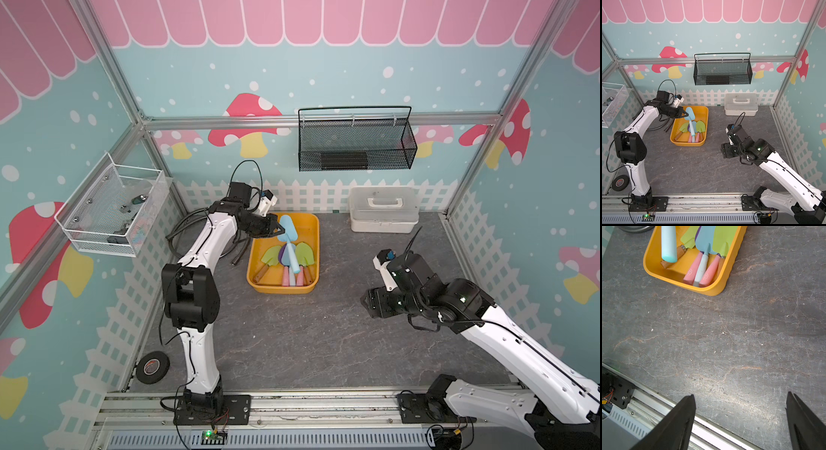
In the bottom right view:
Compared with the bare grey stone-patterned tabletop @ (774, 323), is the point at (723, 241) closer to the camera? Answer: no
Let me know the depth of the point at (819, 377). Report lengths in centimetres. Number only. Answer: 25
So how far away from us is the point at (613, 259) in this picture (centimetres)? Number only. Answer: 56
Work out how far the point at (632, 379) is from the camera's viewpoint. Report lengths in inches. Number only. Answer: 18
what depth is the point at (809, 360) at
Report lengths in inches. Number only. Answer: 10
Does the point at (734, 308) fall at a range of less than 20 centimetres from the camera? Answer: no
